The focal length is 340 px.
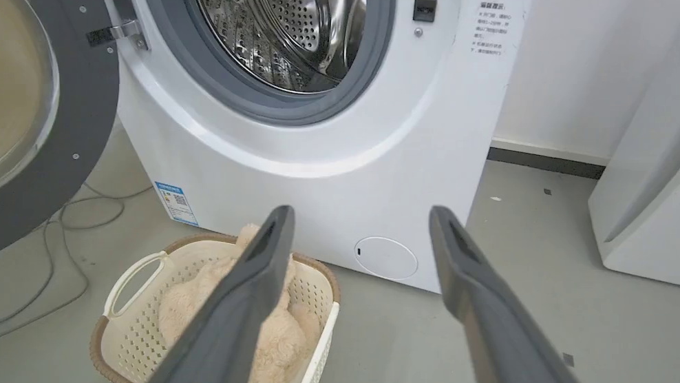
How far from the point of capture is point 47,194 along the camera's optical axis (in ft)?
1.542

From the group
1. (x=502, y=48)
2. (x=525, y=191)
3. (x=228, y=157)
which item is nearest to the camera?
(x=502, y=48)

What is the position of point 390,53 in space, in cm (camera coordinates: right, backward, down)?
(5.8, -38.8, -16.0)

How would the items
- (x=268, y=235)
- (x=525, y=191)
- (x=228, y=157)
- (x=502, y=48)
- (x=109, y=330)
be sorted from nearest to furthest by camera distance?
(x=268, y=235), (x=502, y=48), (x=109, y=330), (x=228, y=157), (x=525, y=191)

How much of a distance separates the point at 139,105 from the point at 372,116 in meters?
0.398

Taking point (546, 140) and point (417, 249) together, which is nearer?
point (417, 249)

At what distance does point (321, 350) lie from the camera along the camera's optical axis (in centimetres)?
39.1

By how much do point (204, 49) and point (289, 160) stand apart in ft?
0.683

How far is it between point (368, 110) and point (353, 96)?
1.04 inches

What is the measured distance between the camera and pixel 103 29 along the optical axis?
1.507 feet

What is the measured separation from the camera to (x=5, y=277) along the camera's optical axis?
708mm

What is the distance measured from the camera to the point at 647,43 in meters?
0.653

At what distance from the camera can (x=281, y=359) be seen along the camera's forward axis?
1.492 ft

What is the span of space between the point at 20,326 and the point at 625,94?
4.302 ft

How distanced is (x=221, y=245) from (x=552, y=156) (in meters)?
0.842

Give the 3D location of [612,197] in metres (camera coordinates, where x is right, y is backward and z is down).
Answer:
(0.555, -0.652, 0.011)

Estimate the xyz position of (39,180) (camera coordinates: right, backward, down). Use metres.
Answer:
(-0.402, -0.456, -0.015)

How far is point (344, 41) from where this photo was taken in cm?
78.1

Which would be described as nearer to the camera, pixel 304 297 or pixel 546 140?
pixel 304 297

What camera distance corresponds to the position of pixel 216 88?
513 mm

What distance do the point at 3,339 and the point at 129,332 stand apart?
1.118ft

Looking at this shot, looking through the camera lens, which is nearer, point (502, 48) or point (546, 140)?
point (502, 48)

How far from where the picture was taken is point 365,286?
649mm
